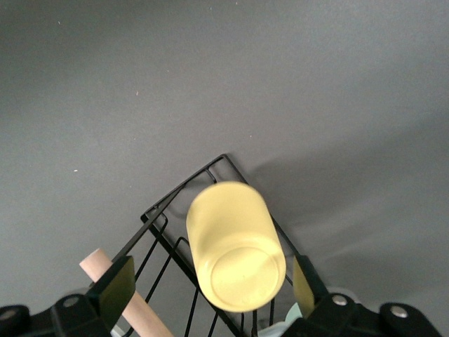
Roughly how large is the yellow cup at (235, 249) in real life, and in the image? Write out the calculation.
Physical size ≈ 9.8 cm
Endpoints: (218, 183), (252, 309)
Size in the image = sqrt((252 - 218)^2 + (309 - 183)^2) = 131 px
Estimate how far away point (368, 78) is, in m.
0.276
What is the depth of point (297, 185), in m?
0.311
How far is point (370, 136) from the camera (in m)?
0.289
